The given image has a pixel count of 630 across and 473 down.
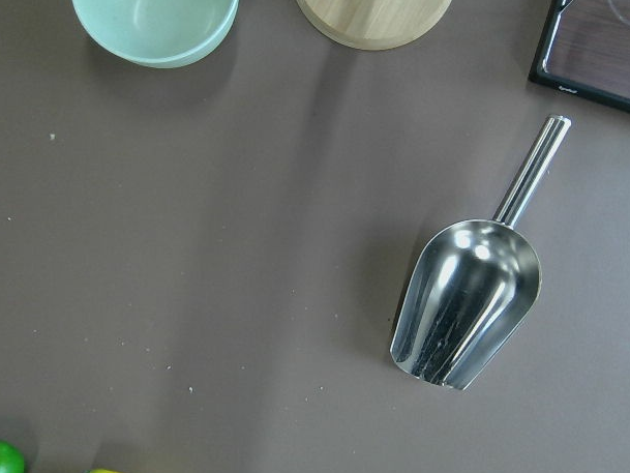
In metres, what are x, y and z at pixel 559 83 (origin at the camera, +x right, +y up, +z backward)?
(0.211, 0.132, -0.409)

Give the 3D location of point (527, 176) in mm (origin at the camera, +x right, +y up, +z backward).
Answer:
(164, 46, -368)

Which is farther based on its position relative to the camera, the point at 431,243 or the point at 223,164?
the point at 223,164

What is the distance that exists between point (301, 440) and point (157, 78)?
344 mm

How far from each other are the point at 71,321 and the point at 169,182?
5.85 inches

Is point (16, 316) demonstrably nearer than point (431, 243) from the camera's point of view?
No

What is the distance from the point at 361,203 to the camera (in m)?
0.421

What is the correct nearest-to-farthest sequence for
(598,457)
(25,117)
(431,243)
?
(431,243), (598,457), (25,117)

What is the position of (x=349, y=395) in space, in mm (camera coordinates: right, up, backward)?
(30, -138, -413)

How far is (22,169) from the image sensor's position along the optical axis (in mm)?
432

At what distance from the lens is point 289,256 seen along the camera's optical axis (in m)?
0.420

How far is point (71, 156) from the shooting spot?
43.1 cm

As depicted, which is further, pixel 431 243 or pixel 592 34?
pixel 592 34

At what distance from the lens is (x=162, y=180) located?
42.7 centimetres

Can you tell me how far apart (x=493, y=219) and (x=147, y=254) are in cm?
29.4

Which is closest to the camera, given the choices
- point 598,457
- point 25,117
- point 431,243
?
point 431,243

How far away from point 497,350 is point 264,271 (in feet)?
0.672

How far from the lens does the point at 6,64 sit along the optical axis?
0.437 metres

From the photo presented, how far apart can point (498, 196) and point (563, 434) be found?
21.1 centimetres

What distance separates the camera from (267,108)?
428mm

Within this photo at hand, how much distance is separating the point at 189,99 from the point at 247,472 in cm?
33.0

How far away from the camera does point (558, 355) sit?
1.338ft

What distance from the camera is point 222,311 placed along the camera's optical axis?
0.420 m
